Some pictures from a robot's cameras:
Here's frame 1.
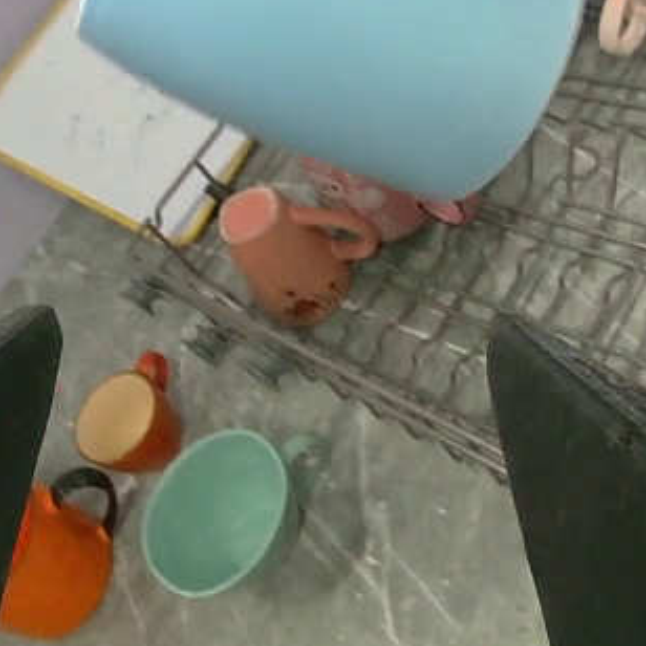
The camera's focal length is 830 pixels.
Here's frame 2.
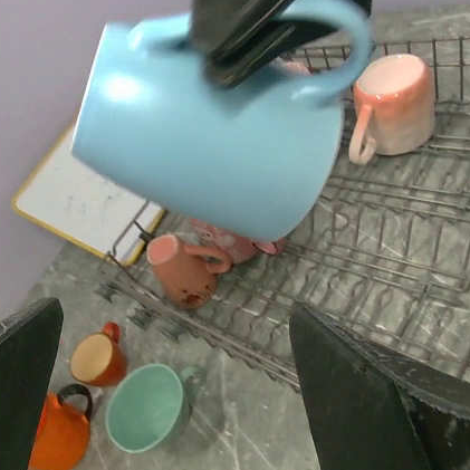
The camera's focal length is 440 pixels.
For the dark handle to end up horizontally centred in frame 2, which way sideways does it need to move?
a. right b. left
a
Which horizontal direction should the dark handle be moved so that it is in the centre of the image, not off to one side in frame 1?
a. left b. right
b
